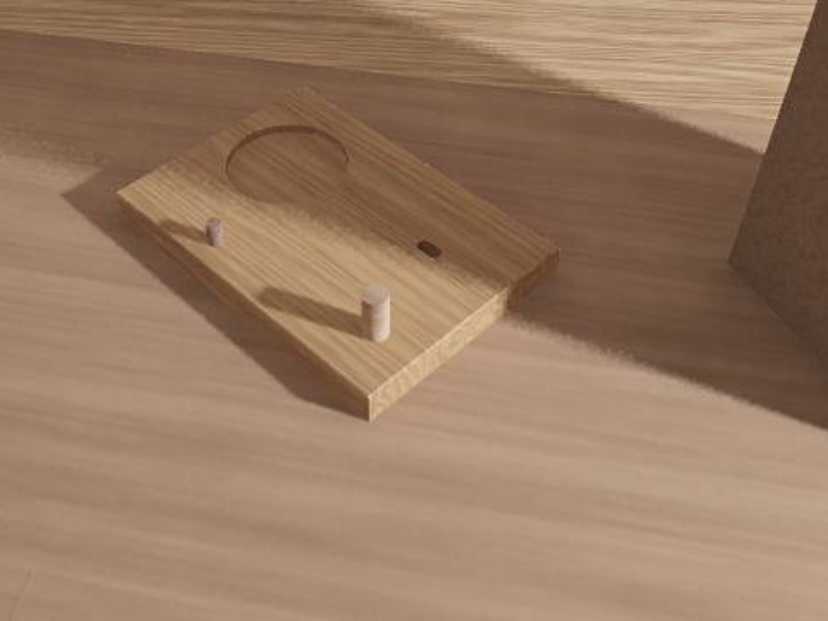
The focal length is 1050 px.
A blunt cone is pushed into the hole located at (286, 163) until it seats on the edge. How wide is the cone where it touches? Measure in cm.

4.0

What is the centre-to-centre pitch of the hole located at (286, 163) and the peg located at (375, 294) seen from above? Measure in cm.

7.8

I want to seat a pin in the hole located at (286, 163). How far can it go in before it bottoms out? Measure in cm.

0.3

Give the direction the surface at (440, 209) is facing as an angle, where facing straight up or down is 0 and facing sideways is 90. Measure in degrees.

0

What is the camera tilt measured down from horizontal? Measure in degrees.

48

